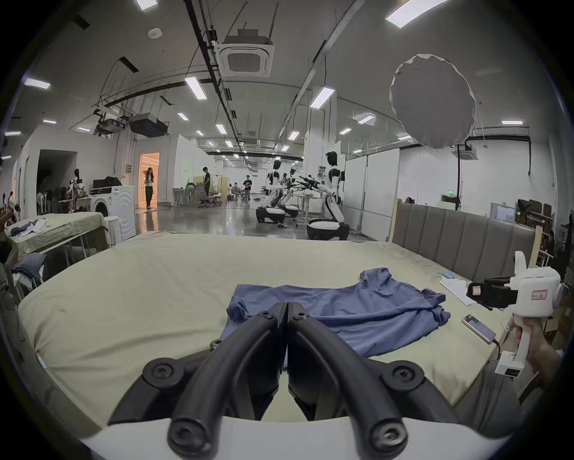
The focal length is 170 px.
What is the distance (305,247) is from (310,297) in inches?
21.25

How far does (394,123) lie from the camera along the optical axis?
20.704 feet

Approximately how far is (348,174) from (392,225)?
325.7 centimetres

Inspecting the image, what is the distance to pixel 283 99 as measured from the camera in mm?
5865

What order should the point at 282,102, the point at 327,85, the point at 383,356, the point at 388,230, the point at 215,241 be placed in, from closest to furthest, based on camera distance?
the point at 383,356, the point at 215,241, the point at 388,230, the point at 327,85, the point at 282,102

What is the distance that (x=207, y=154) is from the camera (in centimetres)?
729.2

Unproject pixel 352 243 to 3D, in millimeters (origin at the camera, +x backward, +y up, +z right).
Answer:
(-1201, -90, 488)

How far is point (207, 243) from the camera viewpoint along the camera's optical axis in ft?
2.964

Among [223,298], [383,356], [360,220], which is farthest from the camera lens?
[360,220]

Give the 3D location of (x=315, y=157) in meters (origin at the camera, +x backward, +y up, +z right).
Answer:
(-6.021, 2.777, 1.087)

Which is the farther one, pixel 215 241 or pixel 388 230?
pixel 388 230

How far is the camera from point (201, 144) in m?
7.360

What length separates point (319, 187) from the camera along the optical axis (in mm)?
2528

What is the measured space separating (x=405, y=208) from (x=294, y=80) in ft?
21.500

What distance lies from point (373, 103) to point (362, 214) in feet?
19.315

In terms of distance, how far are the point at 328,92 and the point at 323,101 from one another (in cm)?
55.6

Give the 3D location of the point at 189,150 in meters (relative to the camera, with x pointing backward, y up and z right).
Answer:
(-6.527, 3.755, -4.586)

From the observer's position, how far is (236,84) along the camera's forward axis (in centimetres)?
494.6

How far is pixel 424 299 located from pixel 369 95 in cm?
776.6

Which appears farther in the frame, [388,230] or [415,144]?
[415,144]

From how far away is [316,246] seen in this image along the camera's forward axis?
1.053 m

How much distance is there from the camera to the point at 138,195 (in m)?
5.421

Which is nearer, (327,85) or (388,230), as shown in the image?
(388,230)
